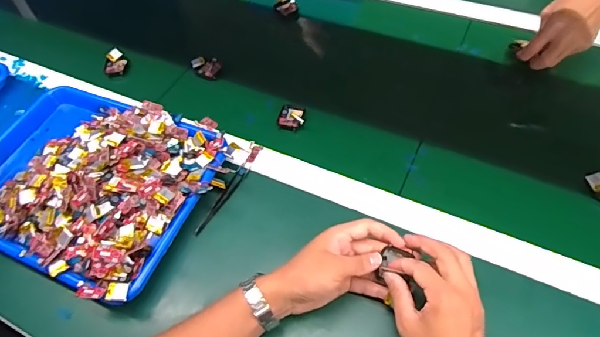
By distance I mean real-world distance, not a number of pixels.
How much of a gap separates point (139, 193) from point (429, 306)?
339 millimetres

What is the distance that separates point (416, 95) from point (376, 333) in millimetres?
505

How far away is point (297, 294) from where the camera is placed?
1.410ft

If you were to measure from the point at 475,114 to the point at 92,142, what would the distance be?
661 mm

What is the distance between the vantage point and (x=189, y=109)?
2.281ft

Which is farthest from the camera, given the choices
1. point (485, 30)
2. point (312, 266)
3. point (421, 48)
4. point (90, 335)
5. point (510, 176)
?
point (421, 48)

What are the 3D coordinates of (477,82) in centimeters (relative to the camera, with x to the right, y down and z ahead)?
(33.1, -16.1, 78.1)

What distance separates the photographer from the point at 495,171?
57.4 centimetres

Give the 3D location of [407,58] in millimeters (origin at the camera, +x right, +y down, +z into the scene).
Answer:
(207, -212, 803)

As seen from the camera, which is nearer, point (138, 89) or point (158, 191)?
point (158, 191)

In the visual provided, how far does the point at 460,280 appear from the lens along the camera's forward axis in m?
0.403

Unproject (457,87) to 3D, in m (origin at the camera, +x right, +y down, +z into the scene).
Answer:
(0.300, -0.155, 0.794)

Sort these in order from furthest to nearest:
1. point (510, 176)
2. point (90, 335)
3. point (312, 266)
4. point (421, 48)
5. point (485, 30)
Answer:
point (421, 48) > point (485, 30) > point (510, 176) > point (90, 335) > point (312, 266)

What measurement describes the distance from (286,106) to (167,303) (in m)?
0.313

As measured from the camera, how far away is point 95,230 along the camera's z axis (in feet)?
1.615

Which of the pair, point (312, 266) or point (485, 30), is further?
point (485, 30)

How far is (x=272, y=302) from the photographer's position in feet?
1.419

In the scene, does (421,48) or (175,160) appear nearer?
(175,160)

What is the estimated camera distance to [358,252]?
46.4cm

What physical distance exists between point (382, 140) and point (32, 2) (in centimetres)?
138.4

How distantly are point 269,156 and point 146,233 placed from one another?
0.631ft

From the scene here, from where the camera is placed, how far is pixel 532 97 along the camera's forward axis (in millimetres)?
754

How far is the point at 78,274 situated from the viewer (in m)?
0.492
